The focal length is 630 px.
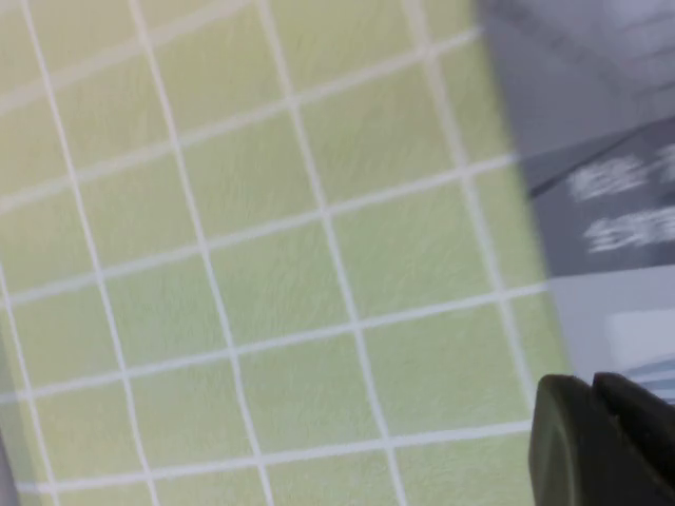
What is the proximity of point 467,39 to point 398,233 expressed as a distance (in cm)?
6.9

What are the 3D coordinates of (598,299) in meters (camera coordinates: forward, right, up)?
(0.200, 0.082, -0.012)

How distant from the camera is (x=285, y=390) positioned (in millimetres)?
237

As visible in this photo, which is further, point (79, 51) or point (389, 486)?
point (79, 51)

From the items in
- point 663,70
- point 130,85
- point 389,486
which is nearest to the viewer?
point 663,70

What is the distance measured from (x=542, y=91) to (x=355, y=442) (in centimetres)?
13.5

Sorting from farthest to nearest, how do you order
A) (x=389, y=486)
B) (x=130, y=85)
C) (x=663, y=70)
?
(x=130, y=85), (x=389, y=486), (x=663, y=70)

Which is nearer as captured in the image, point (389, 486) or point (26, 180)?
point (389, 486)

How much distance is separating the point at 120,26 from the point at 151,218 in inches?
3.18

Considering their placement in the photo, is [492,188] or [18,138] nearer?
[492,188]

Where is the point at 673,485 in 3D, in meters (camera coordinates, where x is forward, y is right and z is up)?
(0.078, 0.041, -0.027)

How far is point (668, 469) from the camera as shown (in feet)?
0.273

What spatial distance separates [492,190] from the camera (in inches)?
8.34

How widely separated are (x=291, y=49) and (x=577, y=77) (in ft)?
0.331

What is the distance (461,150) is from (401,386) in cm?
8.4

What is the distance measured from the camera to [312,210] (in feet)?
0.767

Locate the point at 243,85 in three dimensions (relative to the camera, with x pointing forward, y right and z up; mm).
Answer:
(244, -35, 67)

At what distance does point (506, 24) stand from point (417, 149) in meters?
0.049

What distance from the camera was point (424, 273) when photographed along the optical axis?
21.9 centimetres

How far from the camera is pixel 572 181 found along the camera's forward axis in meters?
0.203

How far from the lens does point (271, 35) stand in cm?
24.0

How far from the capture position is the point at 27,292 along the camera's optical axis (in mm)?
280

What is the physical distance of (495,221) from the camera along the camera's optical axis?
211 millimetres
